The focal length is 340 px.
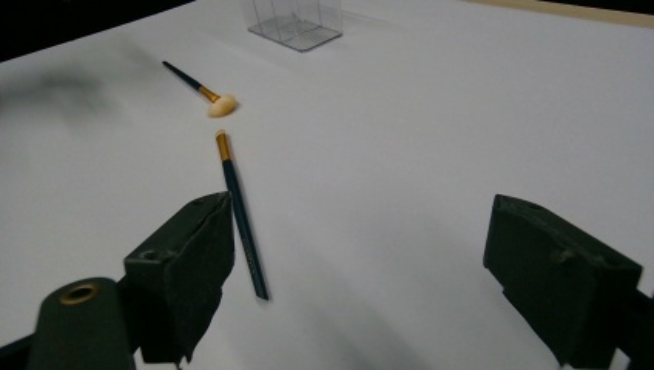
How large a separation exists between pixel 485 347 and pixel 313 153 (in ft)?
0.494

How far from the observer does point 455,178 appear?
19.8cm

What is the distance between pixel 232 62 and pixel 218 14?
18.5 centimetres

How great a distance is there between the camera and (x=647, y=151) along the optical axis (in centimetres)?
19.1

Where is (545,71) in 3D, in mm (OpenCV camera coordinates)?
(176, -92, 266)

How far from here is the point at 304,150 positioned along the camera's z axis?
236 mm

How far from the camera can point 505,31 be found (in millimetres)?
326

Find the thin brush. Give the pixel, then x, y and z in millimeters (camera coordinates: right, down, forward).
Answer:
(242, 221), at (-47, 20, 190)

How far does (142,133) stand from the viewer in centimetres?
28.3

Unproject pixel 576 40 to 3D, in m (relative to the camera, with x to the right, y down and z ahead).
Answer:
(0.221, -0.129, 0.294)

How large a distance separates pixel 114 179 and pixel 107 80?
19.6cm

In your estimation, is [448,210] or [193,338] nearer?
[193,338]

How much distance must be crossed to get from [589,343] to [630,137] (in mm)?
197

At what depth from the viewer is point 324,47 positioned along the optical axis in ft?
1.169

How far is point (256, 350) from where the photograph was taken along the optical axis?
0.143 meters

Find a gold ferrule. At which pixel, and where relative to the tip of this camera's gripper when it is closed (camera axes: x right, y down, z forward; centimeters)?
[224, 144], offset (-8.2, -3.9, 12.9)

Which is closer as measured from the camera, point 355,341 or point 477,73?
point 355,341

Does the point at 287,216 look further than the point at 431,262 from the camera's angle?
Yes

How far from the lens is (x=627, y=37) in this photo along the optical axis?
28.4cm
